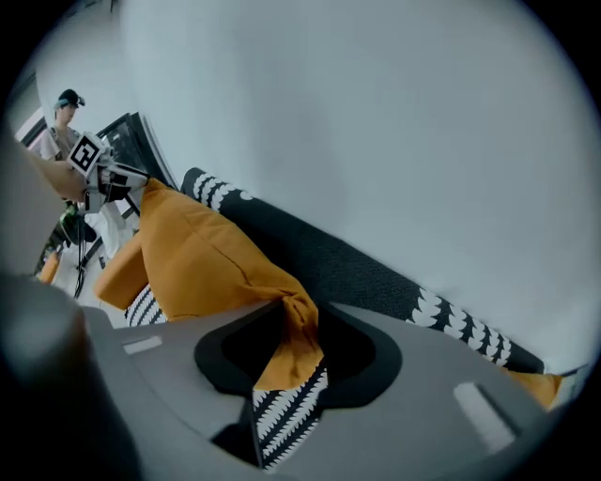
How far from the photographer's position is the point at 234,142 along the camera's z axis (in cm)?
22.9

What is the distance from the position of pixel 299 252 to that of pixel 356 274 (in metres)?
0.099

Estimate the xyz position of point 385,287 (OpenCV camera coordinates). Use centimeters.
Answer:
(12.5, 7.4, 18.8)

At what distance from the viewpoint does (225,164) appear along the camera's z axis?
0.293 metres

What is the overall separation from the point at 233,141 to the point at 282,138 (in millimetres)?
130

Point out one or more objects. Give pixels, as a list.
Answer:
- person [66, 109]

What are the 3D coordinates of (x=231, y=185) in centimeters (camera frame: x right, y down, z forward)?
(-17.7, -13.3, 32.4)

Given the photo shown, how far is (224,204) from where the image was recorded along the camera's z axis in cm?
30.9

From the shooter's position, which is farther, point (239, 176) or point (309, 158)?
point (239, 176)

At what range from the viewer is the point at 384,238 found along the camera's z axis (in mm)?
182

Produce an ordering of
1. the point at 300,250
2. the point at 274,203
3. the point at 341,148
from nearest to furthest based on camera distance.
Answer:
the point at 341,148, the point at 300,250, the point at 274,203

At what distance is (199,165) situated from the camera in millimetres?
374

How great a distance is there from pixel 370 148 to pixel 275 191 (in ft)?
0.579

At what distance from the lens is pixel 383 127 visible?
10.1 cm

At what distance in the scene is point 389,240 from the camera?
181 millimetres

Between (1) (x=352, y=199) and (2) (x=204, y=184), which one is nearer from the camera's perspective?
(1) (x=352, y=199)

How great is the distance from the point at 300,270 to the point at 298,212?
0.332 ft

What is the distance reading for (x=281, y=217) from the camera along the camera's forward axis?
0.261 m
